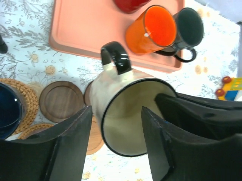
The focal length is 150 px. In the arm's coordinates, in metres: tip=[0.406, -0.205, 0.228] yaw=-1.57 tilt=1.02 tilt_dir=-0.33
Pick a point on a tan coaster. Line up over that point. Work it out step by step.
Tan coaster: at (92, 139)
Going straight down, the gripper lands at: (76, 104)
Error right in the picture ≈ 0.041 m
Error up in the picture ≈ -0.082 m
Picture right, in the arm's axes = (cos(yaw), sin(yaw)) = (cos(-1.57), sin(-1.57)) = (0.001, -1.000)
Picture up, in the arm's axes = (-sin(yaw), cos(yaw)) = (1.000, 0.001)
Move = error right × picture right + error up × picture up = 0.041 × (0.001, -1.000) + (-0.082) × (1.000, 0.001) = (-0.082, -0.041) m
Target = tip + move = (0.406, -0.205) + (-0.082, -0.041) = (0.324, -0.246) m
Distance to move = √((-0.082)² + (-0.041)²) = 0.092 m
Lined up before the move (within 0.02 m)? 0.092 ≥ 0.02, so no
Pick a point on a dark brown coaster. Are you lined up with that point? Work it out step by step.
Dark brown coaster: at (60, 101)
Going straight down, the gripper lands at: (76, 104)
Error right in the picture ≈ -0.032 m
Error up in the picture ≈ 0.006 m
Picture right, in the arm's axes = (cos(yaw), sin(yaw)) = (cos(-1.57), sin(-1.57)) = (0.001, -1.000)
Picture up, in the arm's axes = (-sin(yaw), cos(yaw)) = (1.000, 0.001)
Move = error right × picture right + error up × picture up = -0.032 × (0.001, -1.000) + 0.006 × (1.000, 0.001) = (0.006, 0.032) m
Target = tip + move = (0.406, -0.205) + (0.006, 0.032) = (0.412, -0.173) m
Distance to move = √(0.006² + 0.032²) = 0.033 m
Lined up (within 0.02 m)? 0.033 ≥ 0.02, so no
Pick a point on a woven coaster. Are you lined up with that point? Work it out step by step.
Woven coaster: at (26, 94)
Going straight down, the gripper lands at: (76, 104)
Error right in the picture ≈ -0.094 m
Error up in the picture ≈ 0.019 m
Picture right, in the arm's axes = (cos(yaw), sin(yaw)) = (cos(-1.57), sin(-1.57)) = (0.001, -1.000)
Picture up, in the arm's axes = (-sin(yaw), cos(yaw)) = (1.000, 0.001)
Move = error right × picture right + error up × picture up = -0.094 × (0.001, -1.000) + 0.019 × (1.000, 0.001) = (0.019, 0.094) m
Target = tip + move = (0.406, -0.205) + (0.019, 0.094) = (0.425, -0.111) m
Distance to move = √(0.019² + 0.094²) = 0.096 m
Lined up (within 0.02 m)? 0.096 ≥ 0.02, so no
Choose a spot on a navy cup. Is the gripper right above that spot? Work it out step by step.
Navy cup: at (7, 109)
Going straight down, the gripper lands at: (76, 104)
Error right in the picture ≈ -0.122 m
Error up in the picture ≈ -0.009 m
Picture right, in the arm's axes = (cos(yaw), sin(yaw)) = (cos(-1.57), sin(-1.57)) = (0.001, -1.000)
Picture up, in the arm's axes = (-sin(yaw), cos(yaw)) = (1.000, 0.001)
Move = error right × picture right + error up × picture up = -0.122 × (0.001, -1.000) + (-0.009) × (1.000, 0.001) = (-0.009, 0.122) m
Target = tip + move = (0.406, -0.205) + (-0.009, 0.122) = (0.397, -0.083) m
Distance to move = √((-0.009)² + 0.122²) = 0.122 m
Lined up (within 0.02 m)? 0.122 ≥ 0.02, so no
